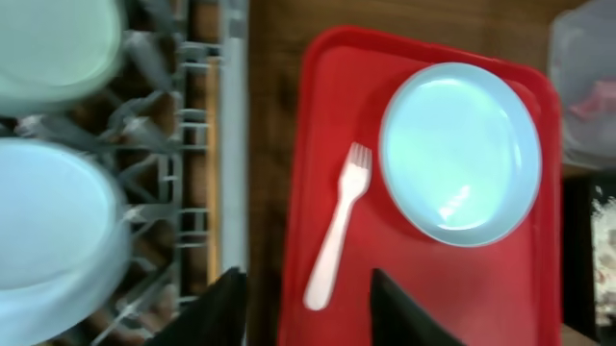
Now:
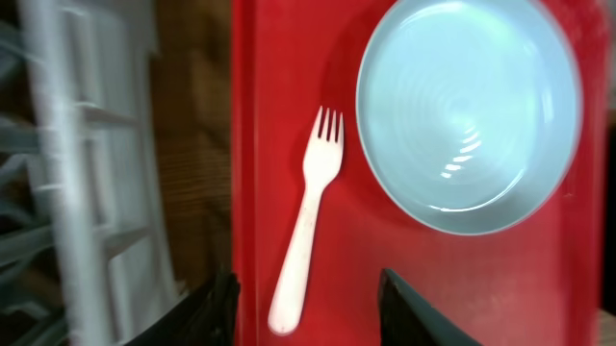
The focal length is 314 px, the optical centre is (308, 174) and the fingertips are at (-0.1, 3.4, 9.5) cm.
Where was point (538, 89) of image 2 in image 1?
[511, 146]
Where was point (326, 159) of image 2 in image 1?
[355, 180]
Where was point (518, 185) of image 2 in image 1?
[497, 214]
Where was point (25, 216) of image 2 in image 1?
[151, 197]
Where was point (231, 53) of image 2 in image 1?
[295, 100]
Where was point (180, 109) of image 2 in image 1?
[257, 135]
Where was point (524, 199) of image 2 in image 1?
[501, 224]
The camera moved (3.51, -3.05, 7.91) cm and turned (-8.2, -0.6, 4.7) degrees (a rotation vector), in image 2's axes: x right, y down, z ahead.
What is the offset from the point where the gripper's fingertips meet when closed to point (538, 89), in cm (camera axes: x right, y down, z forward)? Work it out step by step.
In image 1: (511, 146)
Lens distortion: small
Without the rotation = (511, 146) rotated by (8.2, 0.6, -4.7) degrees = (516, 82)
Shift in x = 516 − 538 = -22 px
Pixels from centre = 516 − 308 = 208 px
Depth = (focal length × move right − pixels from centre × move ahead) ÷ shift = (314 × 3.51 − 208 × 7.91) ÷ (-22) = (1102.14 − 1645.28) ÷ (-22) = -543.14 ÷ (-22) = 24.7 cm
Right of the camera ≈ 18.4 cm
Down from the camera ≈ -6.7 cm
From the fingertips = (right, down, depth) − fingertips = (18.4, -6.7, 24.7) − (-0.1, 3.4, 9.5) = (18.5, -10.1, 15.2) cm
Between the fingers? no
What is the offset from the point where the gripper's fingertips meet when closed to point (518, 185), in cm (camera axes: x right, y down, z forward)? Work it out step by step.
In image 1: (497, 214)
Lens distortion: small
Without the rotation = (497, 214) rotated by (8.2, 0.6, -4.7) degrees = (501, 153)
Shift in y = 153 − 185 = -32 px
Pixels from centre = 153 − 174 = -21 px
Depth = (focal length × move down − pixels from centre × move ahead) ÷ shift = (314 × (-3.05) − (-21) × 7.91) ÷ (-32) = (-957.7 − (-166.11)) ÷ (-32) = -791.59 ÷ (-32) = 24.7 cm
Right of the camera ≈ 16.7 cm
Down from the camera ≈ 1.0 cm
From the fingertips = (right, down, depth) − fingertips = (16.7, 1.0, 24.7) − (-0.1, 3.4, 9.5) = (16.8, -2.4, 15.2) cm
Between the fingers? no
